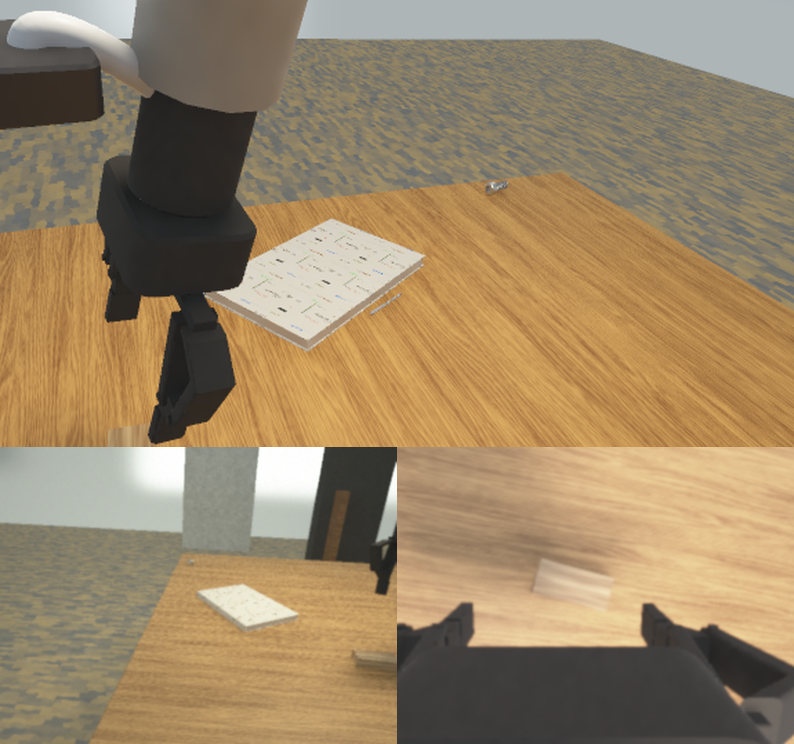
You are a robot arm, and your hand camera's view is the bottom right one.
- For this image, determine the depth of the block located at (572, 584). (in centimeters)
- Somewhere near 26.9 cm.
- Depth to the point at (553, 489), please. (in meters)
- Somewhere near 0.270 m.
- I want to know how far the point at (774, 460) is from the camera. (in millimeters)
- I'd estimate 330 mm.
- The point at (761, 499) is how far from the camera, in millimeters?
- Depth: 330 mm.
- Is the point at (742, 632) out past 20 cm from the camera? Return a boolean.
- true
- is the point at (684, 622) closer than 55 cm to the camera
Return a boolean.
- true
